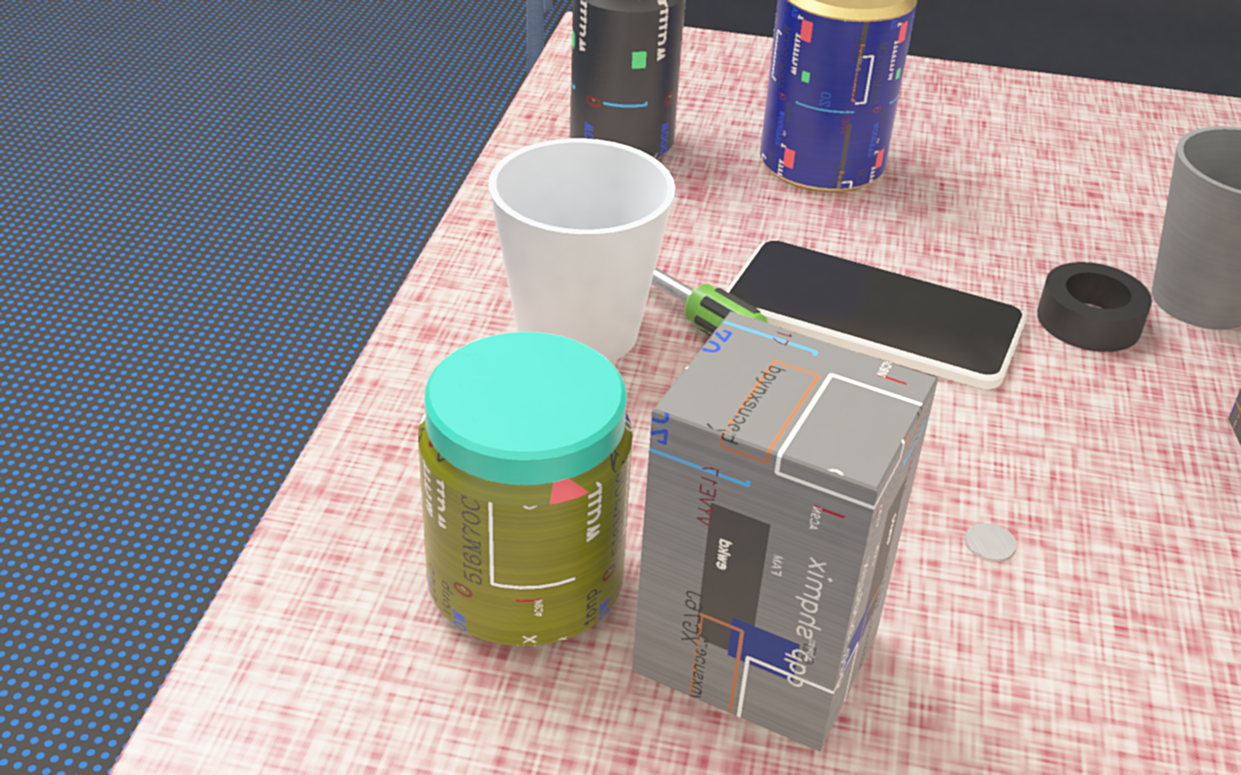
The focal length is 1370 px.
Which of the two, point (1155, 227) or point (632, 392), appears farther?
point (1155, 227)

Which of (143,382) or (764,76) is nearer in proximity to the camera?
(764,76)

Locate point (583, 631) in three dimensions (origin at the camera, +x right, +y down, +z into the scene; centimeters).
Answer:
(-1.4, 9.1, 50.8)

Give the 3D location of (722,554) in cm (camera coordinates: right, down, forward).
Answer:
(3.3, 5.4, 44.5)

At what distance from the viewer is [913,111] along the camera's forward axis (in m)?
0.863

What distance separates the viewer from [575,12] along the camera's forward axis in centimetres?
75.0

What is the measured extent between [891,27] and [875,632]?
35.2 cm

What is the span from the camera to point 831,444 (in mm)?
414

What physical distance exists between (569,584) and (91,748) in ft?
3.157

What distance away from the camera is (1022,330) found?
0.678 metres

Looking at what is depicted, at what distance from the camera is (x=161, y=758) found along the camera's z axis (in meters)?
0.464

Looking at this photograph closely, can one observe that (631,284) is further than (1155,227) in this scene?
No

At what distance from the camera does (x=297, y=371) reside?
1733 millimetres

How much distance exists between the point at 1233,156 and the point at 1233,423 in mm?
151

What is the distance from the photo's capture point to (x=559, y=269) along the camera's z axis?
23.56 inches

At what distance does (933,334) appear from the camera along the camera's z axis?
0.662m

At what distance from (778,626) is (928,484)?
0.164 m
